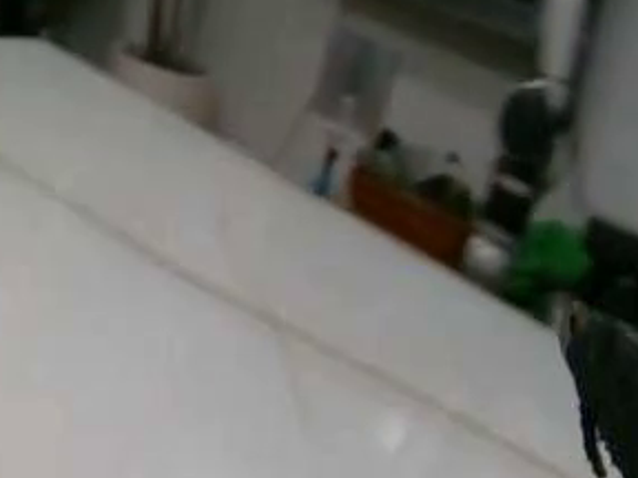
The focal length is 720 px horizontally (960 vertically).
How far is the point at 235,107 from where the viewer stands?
2.750 m

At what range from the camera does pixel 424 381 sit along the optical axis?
574 millimetres

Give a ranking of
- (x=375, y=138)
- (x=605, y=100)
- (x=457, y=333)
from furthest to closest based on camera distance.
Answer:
(x=375, y=138)
(x=605, y=100)
(x=457, y=333)

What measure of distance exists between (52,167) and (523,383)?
454 millimetres

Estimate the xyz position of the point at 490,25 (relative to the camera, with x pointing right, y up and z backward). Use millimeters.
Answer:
(465, 447, -2173)

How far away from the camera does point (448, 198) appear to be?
217.7 centimetres

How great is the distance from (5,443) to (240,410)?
0.155 meters

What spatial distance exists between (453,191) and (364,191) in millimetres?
247

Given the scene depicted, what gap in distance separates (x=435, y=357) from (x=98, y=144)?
1.321 feet

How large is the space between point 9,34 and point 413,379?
1667 millimetres

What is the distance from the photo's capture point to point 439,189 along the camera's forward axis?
216.8 centimetres

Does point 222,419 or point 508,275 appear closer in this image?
point 222,419

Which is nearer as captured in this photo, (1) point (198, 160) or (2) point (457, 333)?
(2) point (457, 333)

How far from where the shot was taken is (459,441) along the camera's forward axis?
52.3 cm

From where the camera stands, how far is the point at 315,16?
2561 mm

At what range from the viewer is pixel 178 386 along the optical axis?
17.76 inches

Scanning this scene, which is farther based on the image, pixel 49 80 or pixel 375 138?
pixel 375 138

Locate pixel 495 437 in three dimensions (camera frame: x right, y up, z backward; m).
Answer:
(0.124, -0.108, -0.546)

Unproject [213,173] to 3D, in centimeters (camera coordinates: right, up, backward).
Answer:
(-12.1, 5.7, -81.1)

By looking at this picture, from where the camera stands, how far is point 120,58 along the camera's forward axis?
8.032ft

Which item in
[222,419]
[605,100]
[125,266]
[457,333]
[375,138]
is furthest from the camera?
[375,138]

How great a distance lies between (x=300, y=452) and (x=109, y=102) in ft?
1.931

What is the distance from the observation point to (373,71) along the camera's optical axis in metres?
1.937
